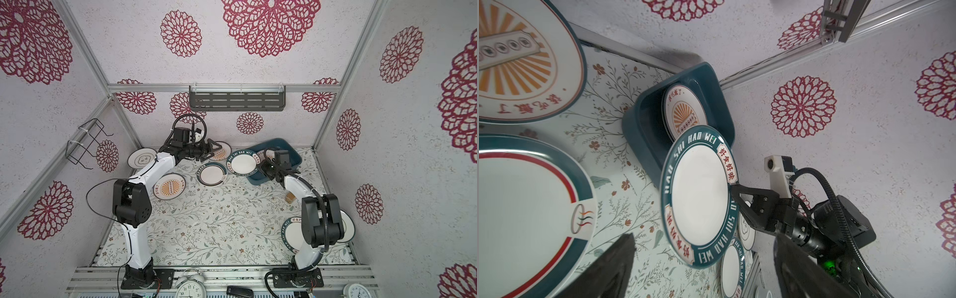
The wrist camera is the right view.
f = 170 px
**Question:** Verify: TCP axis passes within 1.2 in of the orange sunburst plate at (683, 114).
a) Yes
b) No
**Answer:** b)

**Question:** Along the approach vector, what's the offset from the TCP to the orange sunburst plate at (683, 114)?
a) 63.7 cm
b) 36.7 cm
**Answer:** b)

